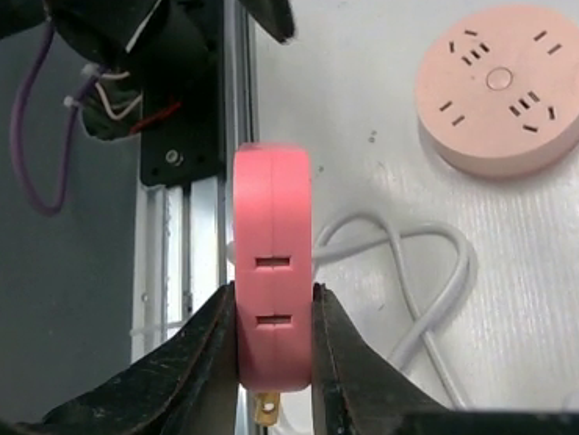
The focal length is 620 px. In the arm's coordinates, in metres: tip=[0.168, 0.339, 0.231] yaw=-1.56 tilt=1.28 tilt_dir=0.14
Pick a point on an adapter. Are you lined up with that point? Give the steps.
Adapter: at (273, 233)
Spot straight below the gripper: (276, 300)
Gap right in the image ≈ 0.010 m
Gap up in the image ≈ 0.008 m
Image right, in the arm's axes = (cos(yaw), sin(yaw)) = (cos(-1.56), sin(-1.56)) = (0.011, -1.000)
Image up, in the arm's axes = (-sin(yaw), cos(yaw)) = (1.000, 0.011)
Move = gap right * image right + gap up * image up = 0.010 * (0.011, -1.000) + 0.008 * (1.000, 0.011) = (0.008, -0.010) m
Goal = tip + move = (0.168, 0.339) + (0.008, -0.010) = (0.176, 0.329) m
Length of the move = sqrt(0.008^2 + (-0.010)^2) = 0.013 m
Lined up (within 0.02 m)? 0.013 < 0.02, so yes
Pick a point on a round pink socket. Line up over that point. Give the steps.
Round pink socket: at (509, 89)
Spot straight below the gripper: (276, 300)
Gap right in the image ≈ 0.053 m
Gap up in the image ≈ 0.161 m
Image right, in the arm's axes = (cos(yaw), sin(yaw)) = (cos(-1.56), sin(-1.56)) = (0.011, -1.000)
Image up, in the arm's axes = (-sin(yaw), cos(yaw)) = (1.000, 0.011)
Move = gap right * image right + gap up * image up = 0.053 * (0.011, -1.000) + 0.161 * (1.000, 0.011) = (0.162, -0.051) m
Goal = tip + move = (0.168, 0.339) + (0.162, -0.051) = (0.330, 0.288) m
Length of the move = sqrt(0.162^2 + (-0.051)^2) = 0.170 m
Already lined up (within 0.02 m)? 0.170 >= 0.02, so no
